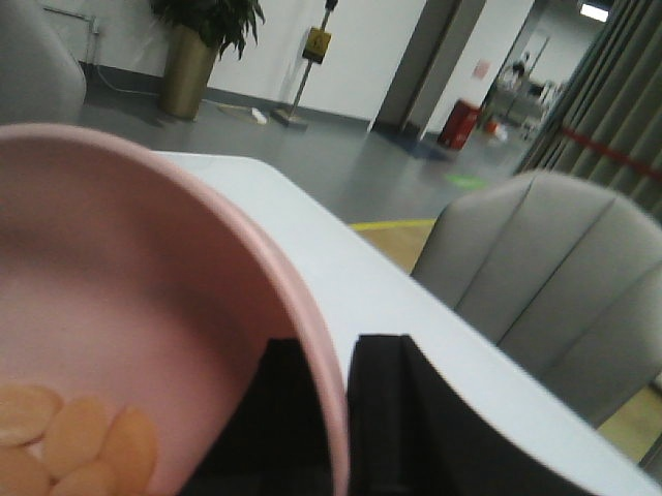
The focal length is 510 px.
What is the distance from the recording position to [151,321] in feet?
0.48

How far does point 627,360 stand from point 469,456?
952 millimetres

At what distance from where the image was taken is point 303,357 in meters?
0.10

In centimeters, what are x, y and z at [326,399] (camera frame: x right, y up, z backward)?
(0.0, -2.9, -8.9)

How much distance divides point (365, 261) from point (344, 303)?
12.3 cm

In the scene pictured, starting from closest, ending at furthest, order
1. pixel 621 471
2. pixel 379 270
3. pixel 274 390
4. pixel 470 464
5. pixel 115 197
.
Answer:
1. pixel 470 464
2. pixel 274 390
3. pixel 115 197
4. pixel 621 471
5. pixel 379 270

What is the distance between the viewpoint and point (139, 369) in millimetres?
149

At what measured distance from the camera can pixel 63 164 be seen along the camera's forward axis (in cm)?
10.5

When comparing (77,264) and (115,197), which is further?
(77,264)

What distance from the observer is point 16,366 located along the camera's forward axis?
144 millimetres

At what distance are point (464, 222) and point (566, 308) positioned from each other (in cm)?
25.7

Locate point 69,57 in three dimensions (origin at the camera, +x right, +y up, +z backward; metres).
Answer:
(-0.365, 0.251, -0.725)

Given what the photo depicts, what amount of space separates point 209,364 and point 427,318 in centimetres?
49.7

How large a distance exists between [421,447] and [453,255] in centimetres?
102.5

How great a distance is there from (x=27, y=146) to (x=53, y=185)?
12 millimetres

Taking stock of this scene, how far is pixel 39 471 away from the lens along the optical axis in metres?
0.14

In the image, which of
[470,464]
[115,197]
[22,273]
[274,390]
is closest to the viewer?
[470,464]

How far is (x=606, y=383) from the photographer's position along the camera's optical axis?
884 millimetres

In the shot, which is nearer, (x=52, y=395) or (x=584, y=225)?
(x=52, y=395)

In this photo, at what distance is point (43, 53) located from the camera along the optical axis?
700 millimetres

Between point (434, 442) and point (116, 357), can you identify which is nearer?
point (434, 442)

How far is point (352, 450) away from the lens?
0.09 metres

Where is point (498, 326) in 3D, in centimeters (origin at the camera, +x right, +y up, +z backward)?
(36.4, -19.5, -109.8)
